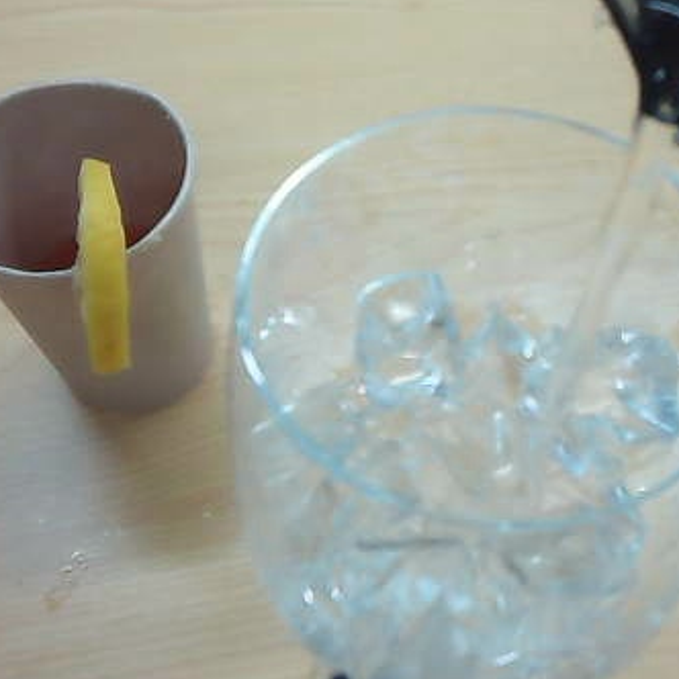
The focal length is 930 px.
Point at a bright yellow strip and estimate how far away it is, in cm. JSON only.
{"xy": [101, 242], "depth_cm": 21.7}
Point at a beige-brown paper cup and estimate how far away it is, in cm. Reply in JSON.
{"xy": [3, 180], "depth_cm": 29.1}
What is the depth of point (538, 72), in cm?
43.6
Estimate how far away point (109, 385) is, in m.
0.31
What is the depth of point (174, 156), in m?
0.29
